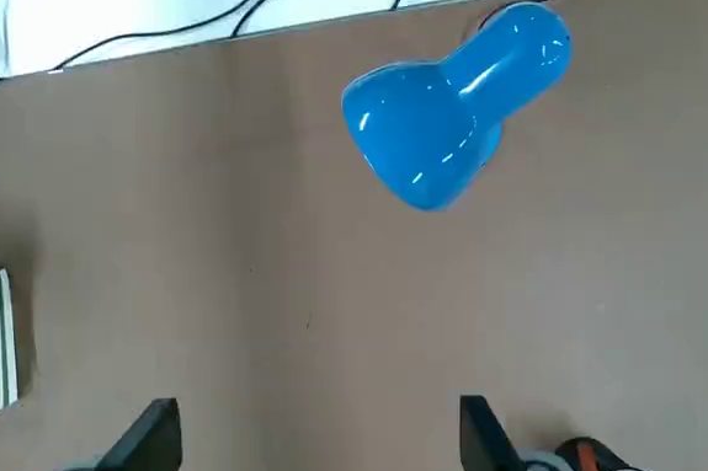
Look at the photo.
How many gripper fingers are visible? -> Two gripper fingers are visible.
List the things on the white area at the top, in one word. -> Cables
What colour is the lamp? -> The lamp is blue.
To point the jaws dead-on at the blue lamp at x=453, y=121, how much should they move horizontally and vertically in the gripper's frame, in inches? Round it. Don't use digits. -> Right by three inches / up by four inches.
